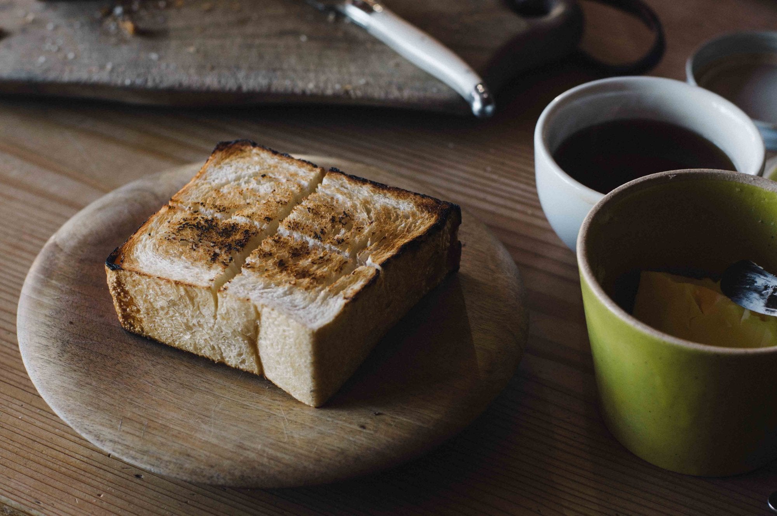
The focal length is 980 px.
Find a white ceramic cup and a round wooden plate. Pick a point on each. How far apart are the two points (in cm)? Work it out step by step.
White ceramic cup: pixel (623, 106), depth ≈ 45.5 cm
Round wooden plate: pixel (242, 405), depth ≈ 37.8 cm
Offset in the image plane ≈ 20.8 cm
Depth offset = 45.5 - 37.8 = 7.7 cm
Straight-line distance = √(offset in the image plane² + depth offset²) = √(20.8² + 7.7²) = 22.2 cm
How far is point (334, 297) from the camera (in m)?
0.38
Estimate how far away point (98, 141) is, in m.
0.54
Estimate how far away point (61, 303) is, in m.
0.41
